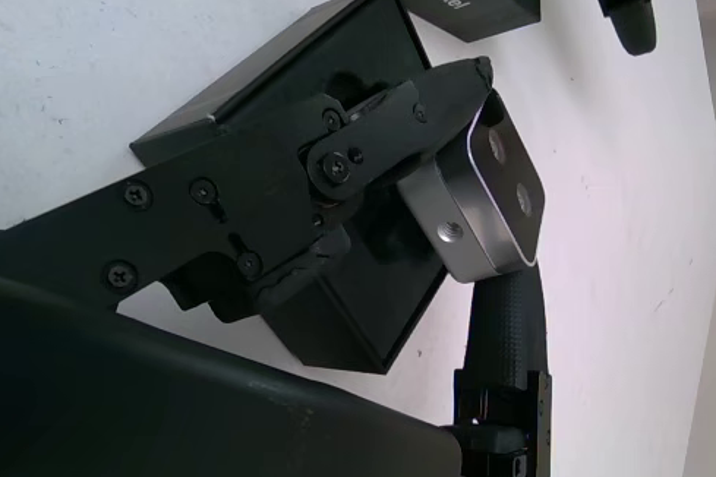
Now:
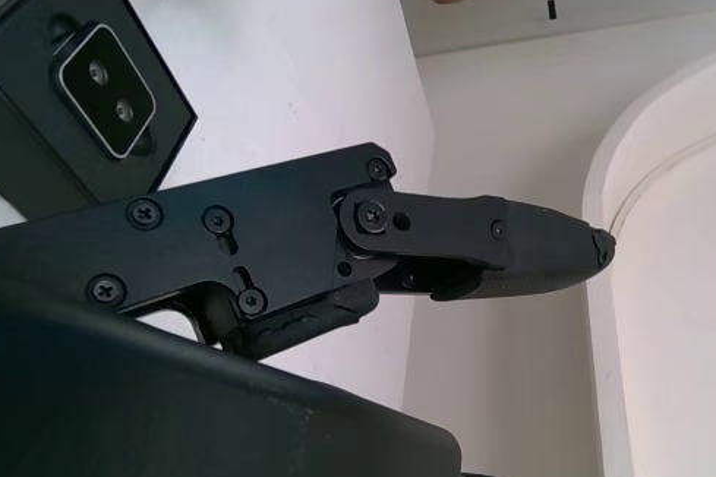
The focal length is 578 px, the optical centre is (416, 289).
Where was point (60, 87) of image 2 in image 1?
hidden
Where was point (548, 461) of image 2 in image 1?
out of view
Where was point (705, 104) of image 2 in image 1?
out of view
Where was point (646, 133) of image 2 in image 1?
out of view
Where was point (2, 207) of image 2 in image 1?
hidden
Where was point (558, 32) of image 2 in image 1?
out of view
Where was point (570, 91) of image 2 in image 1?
out of view
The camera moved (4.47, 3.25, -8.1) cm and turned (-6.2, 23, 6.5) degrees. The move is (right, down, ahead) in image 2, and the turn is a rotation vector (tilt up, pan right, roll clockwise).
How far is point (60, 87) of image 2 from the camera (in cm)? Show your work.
Match in image 1: hidden, so can't triangulate
Depth by eye ~ 21.0 cm
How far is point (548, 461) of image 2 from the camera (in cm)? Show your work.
Match in image 1: out of view, so can't triangulate
Depth by eye ~ 62.3 cm
